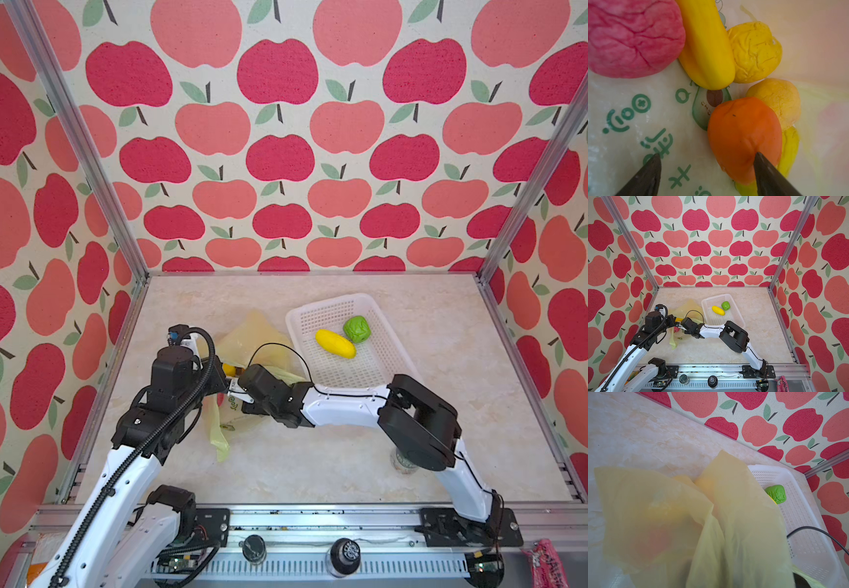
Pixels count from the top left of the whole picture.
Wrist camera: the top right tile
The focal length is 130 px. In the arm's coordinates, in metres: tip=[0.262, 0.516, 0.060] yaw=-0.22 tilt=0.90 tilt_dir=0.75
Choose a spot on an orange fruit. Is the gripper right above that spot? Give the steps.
Orange fruit: at (743, 136)
Going straight down, the gripper lands at: (682, 149)
Offset right in the picture ~ 0.025 m
Offset up in the picture ~ 0.015 m
Picture right, in the arm's axes = (cos(yaw), sin(yaw)) = (cos(-0.22), sin(-0.22)) = (0.976, -0.218)
Picture up, in the arm's axes = (-sin(yaw), cos(yaw)) = (0.218, 0.976)
Move = offset right * picture right + offset up * picture up = 0.025 * (0.976, -0.218) + 0.015 * (0.218, 0.976) = (0.028, 0.009) m
Target = tip + move = (0.262, 0.516) + (0.028, 0.009) = (0.290, 0.525) m
Length of the move = sqrt(0.028**2 + 0.009**2) = 0.029 m
Lined up (within 0.02 m)? 0.029 >= 0.02, so no
